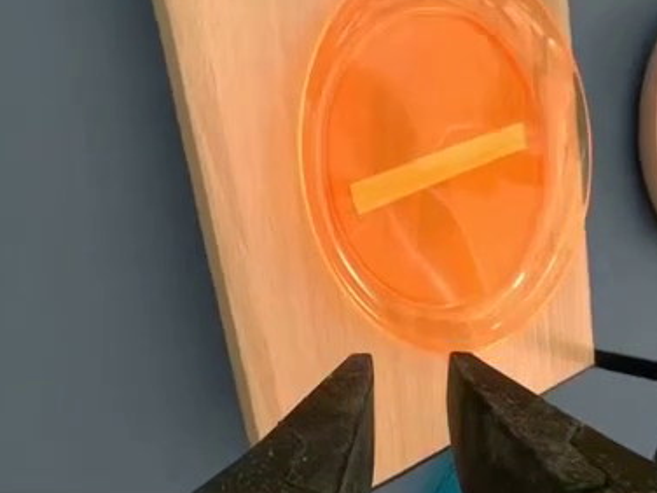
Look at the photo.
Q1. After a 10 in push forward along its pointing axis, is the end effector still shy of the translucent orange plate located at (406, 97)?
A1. No.

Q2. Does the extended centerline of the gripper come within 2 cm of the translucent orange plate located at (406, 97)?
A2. No.

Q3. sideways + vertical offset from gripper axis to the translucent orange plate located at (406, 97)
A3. Right 0.2 in, then up 1.9 in.

